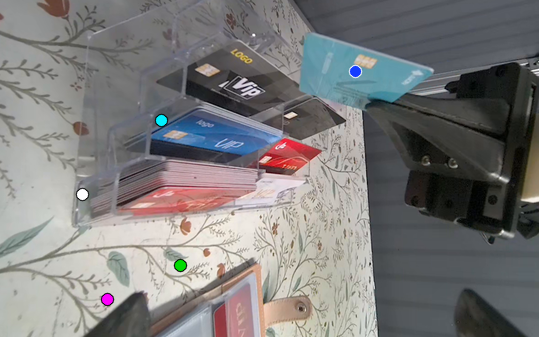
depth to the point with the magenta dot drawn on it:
19.4 centimetres
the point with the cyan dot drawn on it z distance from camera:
16.1 centimetres
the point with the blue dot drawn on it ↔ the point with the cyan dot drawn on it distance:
9.9 centimetres
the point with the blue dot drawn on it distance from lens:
14.0 centimetres
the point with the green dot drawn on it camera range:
24.2 centimetres
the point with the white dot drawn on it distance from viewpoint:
18.2 centimetres
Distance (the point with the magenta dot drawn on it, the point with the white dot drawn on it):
5.8 centimetres
